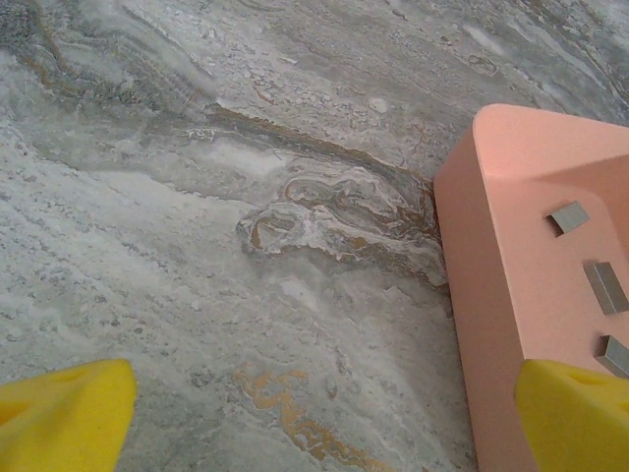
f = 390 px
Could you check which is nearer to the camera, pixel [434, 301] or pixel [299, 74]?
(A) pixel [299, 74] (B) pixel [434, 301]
(B) pixel [434, 301]
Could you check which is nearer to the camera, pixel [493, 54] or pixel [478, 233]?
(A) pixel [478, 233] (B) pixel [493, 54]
(A) pixel [478, 233]
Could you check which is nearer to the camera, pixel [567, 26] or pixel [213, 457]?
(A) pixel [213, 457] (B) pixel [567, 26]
(A) pixel [213, 457]
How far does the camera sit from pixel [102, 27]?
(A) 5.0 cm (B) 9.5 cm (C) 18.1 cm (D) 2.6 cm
(C) 18.1 cm
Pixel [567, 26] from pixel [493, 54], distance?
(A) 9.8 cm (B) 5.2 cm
(A) 9.8 cm
